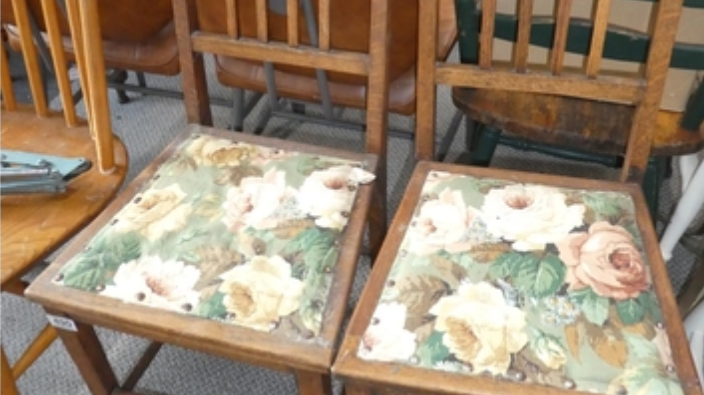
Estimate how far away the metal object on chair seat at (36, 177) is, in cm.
101.9
